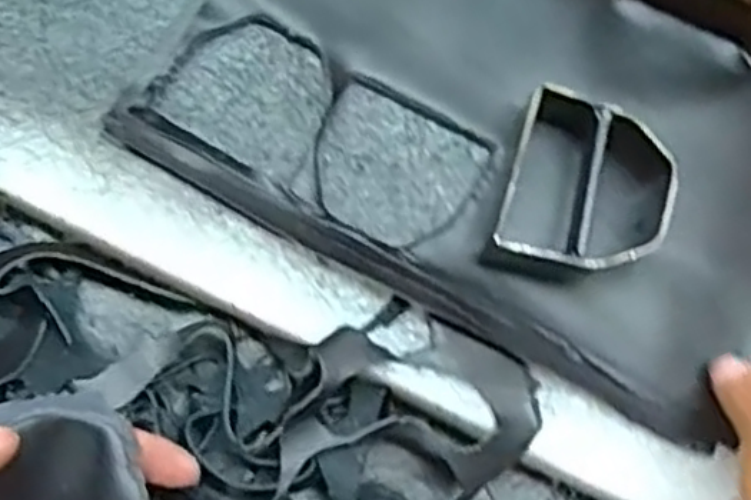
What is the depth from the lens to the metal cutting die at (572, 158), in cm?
40.1
